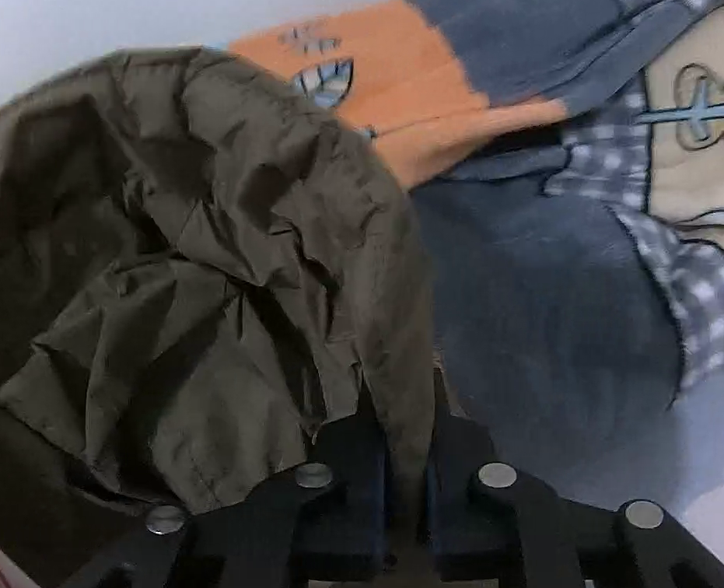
As seen in the photo, which lies farther from the camera: the spot at [614, 442] or the spot at [402, 512]?

Farther: the spot at [614, 442]

As seen in the photo, which lies farther from the camera: the spot at [584, 18] or the spot at [558, 296]?

Farther: the spot at [584, 18]

As seen in the photo, which lies farther from the camera: the spot at [97, 445] or the spot at [718, 162]?

Farther: the spot at [718, 162]

I want to know how far the spot at [718, 251] is from the camera.

That's 0.172 m.

From the spot at [97, 445], how far is the spot at [718, 251]?

Straight line: 0.275 m.

